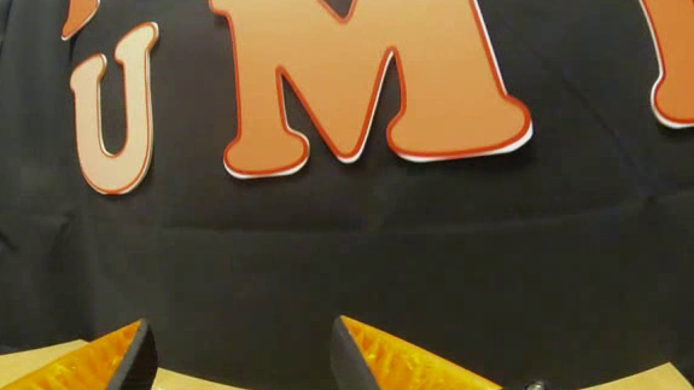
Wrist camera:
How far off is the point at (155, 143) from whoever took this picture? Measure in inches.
It's 19.6 in away.
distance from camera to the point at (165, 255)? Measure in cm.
I'd say 51.6 cm.
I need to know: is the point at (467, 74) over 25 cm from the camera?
yes
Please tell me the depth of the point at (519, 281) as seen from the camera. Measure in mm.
I'd say 351 mm.
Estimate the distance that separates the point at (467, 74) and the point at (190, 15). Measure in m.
Looks like 0.389 m.
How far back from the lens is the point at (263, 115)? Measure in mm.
The camera is 422 mm from the point at (263, 115).
